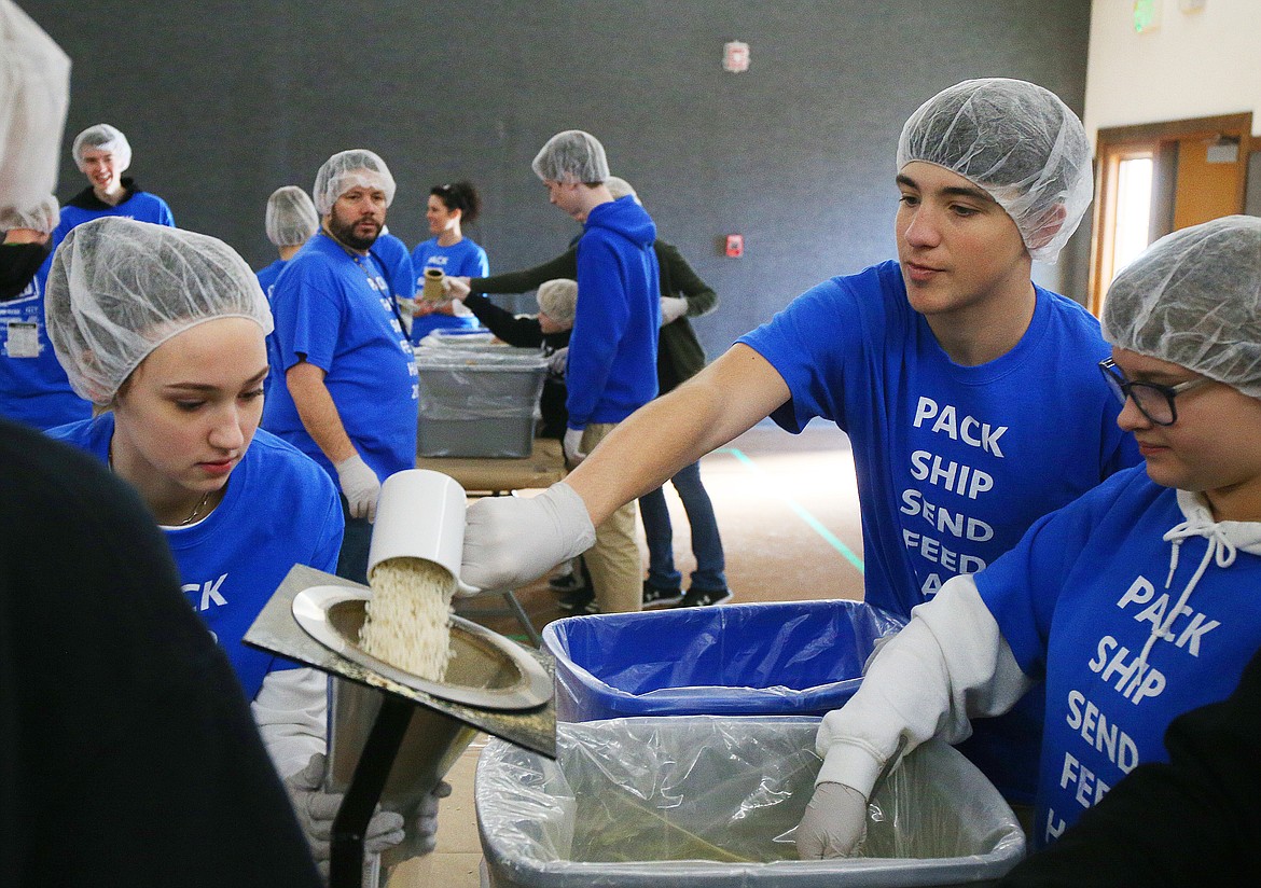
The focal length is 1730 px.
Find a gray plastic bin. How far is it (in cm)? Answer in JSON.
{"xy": [479, 401], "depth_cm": 442.3}
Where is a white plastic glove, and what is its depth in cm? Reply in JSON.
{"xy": [524, 537], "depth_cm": 194.6}
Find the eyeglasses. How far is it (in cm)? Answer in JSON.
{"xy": [1148, 393], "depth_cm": 185.7}
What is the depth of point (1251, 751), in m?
1.57
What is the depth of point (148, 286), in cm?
210.5
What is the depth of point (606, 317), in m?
4.22
